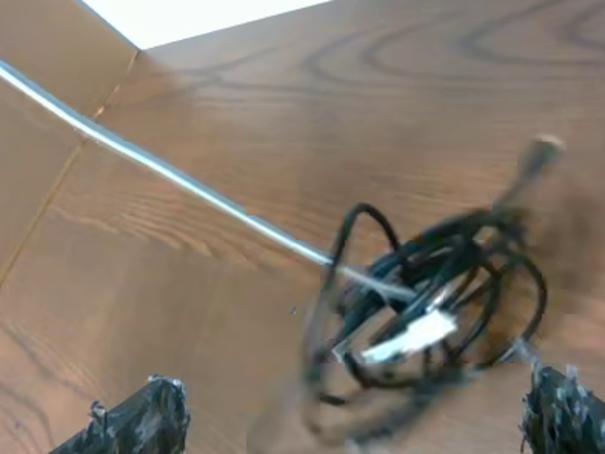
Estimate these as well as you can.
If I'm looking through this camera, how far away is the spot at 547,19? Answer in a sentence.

The picture puts the spot at 547,19 at a depth of 39.6 cm.

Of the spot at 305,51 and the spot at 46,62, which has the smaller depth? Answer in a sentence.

In the comparison between the spot at 305,51 and the spot at 46,62, the closer to the camera is the spot at 305,51.

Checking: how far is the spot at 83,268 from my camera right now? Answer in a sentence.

In this image, the depth of the spot at 83,268 is roughly 70.4 cm.

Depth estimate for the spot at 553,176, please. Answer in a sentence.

Relative to the camera, the spot at 553,176 sits at a depth of 32.9 cm.

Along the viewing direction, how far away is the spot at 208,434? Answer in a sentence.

The spot at 208,434 lies at roughly 41.8 cm from the camera.

